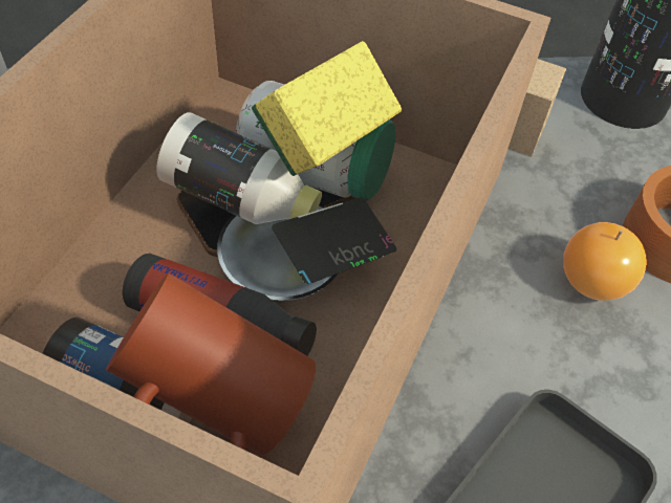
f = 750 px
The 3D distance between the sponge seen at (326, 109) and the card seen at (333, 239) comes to 99 mm.
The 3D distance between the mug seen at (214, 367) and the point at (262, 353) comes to 32 mm.
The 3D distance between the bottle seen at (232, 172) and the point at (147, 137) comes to 136 mm.
